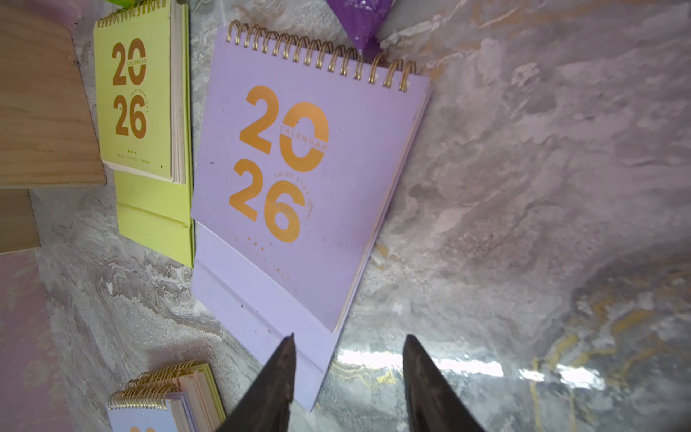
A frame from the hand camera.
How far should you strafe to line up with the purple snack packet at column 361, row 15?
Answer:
right 0.6 centimeters
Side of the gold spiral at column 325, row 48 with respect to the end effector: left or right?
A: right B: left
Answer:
B
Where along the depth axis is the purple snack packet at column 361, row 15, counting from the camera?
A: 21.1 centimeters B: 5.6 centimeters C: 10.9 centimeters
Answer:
C
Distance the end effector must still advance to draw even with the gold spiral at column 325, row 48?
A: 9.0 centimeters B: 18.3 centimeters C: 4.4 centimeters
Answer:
A
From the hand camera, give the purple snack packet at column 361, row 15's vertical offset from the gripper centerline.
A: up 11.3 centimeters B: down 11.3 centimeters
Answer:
A
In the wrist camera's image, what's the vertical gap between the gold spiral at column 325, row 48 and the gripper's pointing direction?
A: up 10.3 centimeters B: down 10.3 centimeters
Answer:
A
